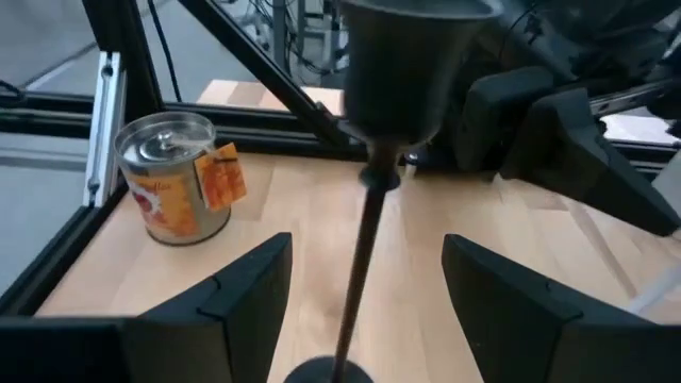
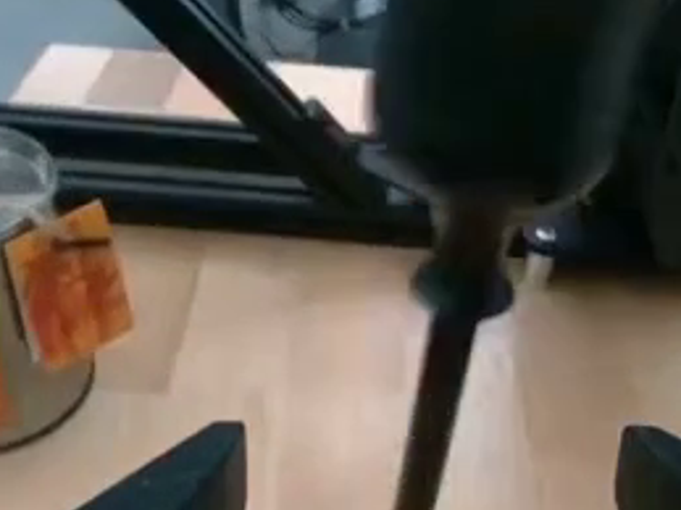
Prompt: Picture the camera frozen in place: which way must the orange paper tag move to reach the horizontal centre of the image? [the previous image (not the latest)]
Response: right

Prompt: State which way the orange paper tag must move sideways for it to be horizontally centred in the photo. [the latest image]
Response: right

